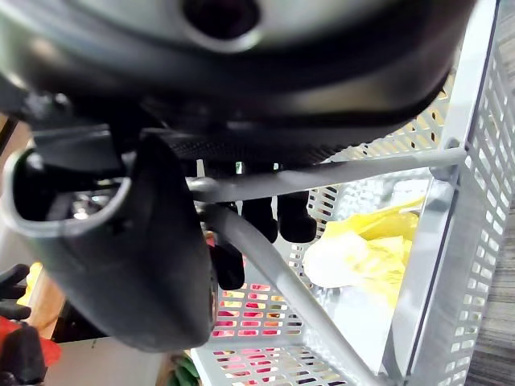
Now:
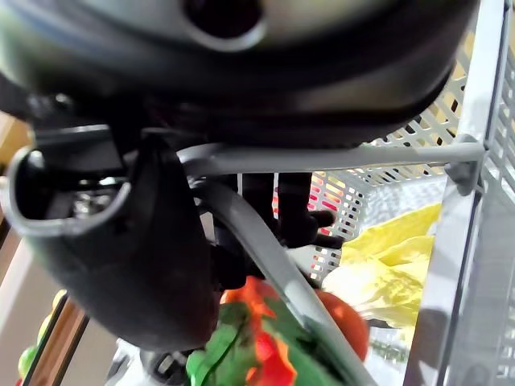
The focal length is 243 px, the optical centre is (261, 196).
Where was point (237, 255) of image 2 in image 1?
on the gripper
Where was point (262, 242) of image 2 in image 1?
moved
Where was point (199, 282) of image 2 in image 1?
on the gripper
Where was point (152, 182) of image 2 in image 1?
on the gripper
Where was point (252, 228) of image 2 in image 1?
moved
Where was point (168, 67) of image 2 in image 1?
on the gripper
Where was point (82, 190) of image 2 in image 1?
on the gripper
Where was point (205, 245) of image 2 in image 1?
on the gripper
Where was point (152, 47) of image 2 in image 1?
on the gripper
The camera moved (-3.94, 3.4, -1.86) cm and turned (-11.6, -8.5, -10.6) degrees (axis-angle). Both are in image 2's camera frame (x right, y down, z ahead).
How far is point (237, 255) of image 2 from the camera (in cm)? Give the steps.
Match in image 1: it moves with the camera, so can't triangulate
Estimated depth ~ 9.6 cm
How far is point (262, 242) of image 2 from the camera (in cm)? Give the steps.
Match in image 1: it moved, so can't triangulate
Estimated depth ~ 7.6 cm
